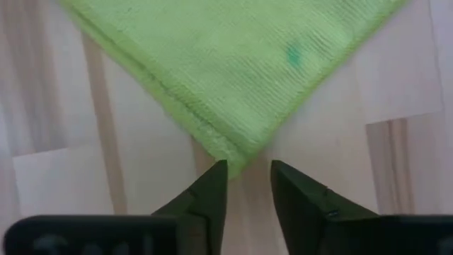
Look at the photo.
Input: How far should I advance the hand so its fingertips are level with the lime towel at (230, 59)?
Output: I'd say 1.9cm.
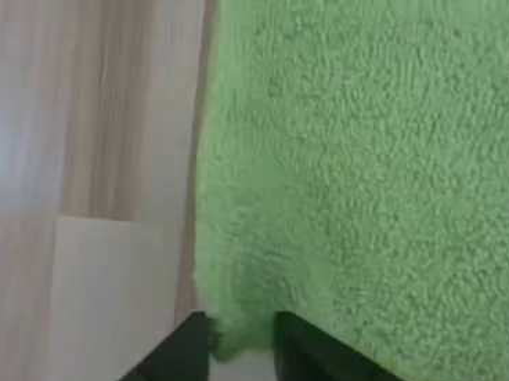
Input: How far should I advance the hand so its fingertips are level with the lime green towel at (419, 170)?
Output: I'd say 1.8cm.
